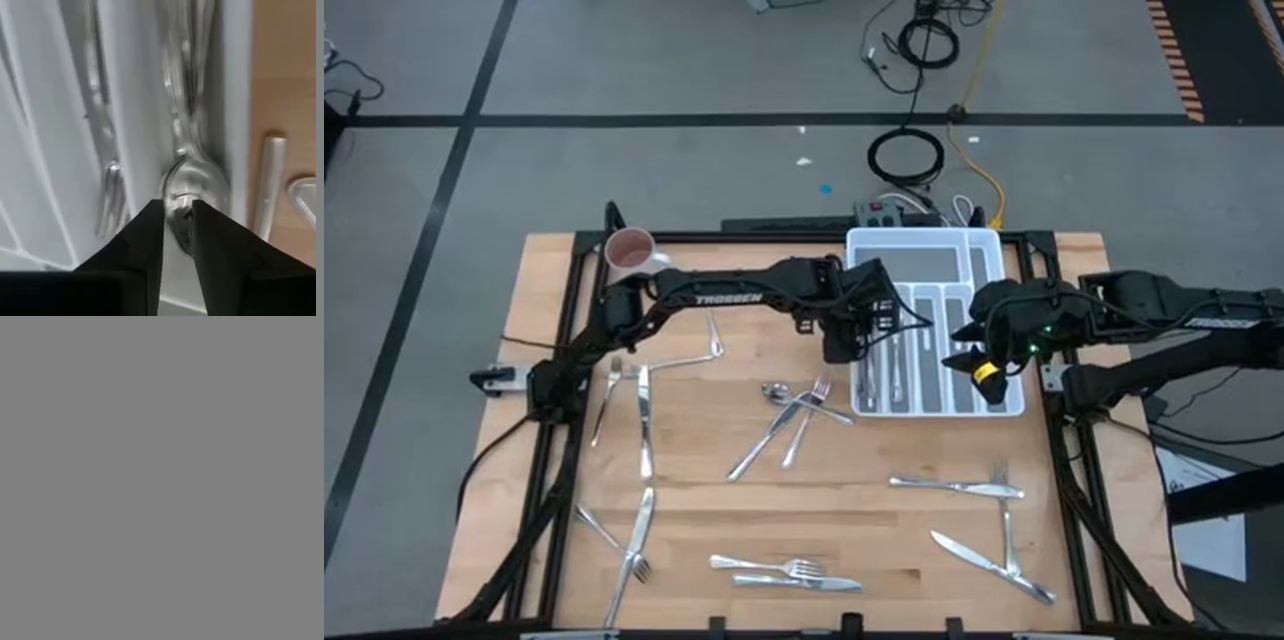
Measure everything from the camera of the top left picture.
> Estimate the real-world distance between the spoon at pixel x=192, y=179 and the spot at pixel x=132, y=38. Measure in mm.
82
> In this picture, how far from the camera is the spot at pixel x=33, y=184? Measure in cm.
24.3
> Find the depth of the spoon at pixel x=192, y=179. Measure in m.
0.163
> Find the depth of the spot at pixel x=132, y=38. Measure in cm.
14.3
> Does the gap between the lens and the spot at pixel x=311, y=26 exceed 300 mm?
no
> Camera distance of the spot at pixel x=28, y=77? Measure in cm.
18.0
